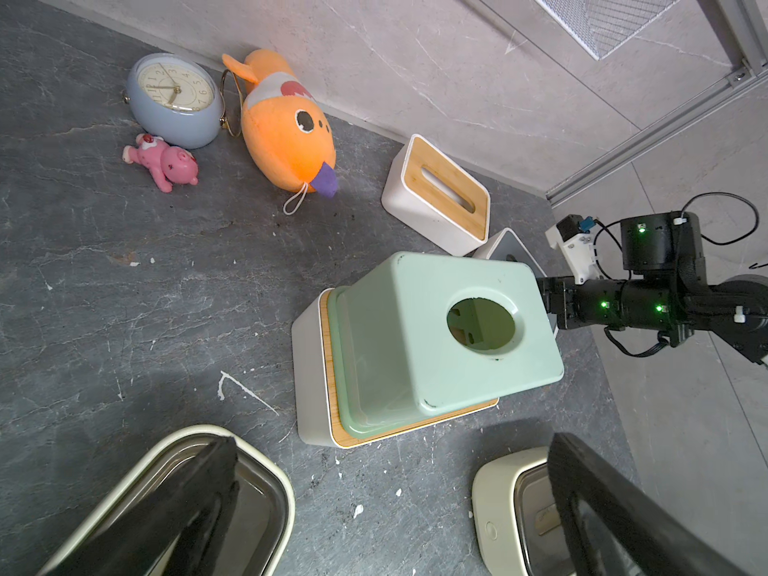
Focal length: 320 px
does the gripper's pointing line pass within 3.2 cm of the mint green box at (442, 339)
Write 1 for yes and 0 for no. 0
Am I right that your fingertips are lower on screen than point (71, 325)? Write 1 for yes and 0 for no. 1.
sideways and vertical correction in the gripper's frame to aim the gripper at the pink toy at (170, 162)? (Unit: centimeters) To line the gripper up with the pink toy at (170, 162) in its own frame, it should move 22.9 cm to the left and 3.6 cm up.
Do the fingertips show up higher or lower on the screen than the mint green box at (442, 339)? The fingertips are lower in the photo.
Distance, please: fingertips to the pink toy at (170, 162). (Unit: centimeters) The distance from the fingertips to the pink toy at (170, 162) is 36.3 cm.
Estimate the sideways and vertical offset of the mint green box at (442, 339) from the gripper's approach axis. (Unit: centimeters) To center the mint green box at (442, 339) on the tool axis, the gripper moves 3.3 cm to the right and 4.9 cm down.
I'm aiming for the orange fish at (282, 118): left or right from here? Measured against the claw, the orange fish at (282, 118) lies left.
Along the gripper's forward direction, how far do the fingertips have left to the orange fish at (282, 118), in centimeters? The approach depth from the fingertips to the orange fish at (282, 118) is about 31.2 cm.
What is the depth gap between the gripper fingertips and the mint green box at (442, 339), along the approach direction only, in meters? To be level with the mint green box at (442, 339), the gripper must still advance 0.119 m.
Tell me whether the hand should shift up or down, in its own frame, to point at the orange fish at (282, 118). In the gripper's frame, pointing straight at the orange fish at (282, 118) requires the gripper to move up.
